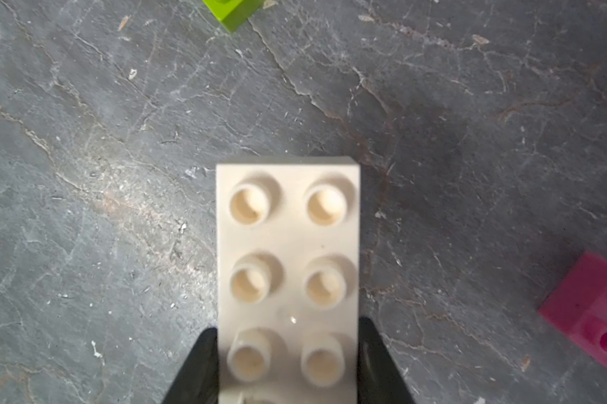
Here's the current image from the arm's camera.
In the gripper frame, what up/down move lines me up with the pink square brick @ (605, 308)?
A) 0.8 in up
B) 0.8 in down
B)
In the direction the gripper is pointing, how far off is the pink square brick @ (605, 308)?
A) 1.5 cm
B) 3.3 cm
B)
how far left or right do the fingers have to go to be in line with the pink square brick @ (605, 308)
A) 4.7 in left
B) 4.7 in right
B)
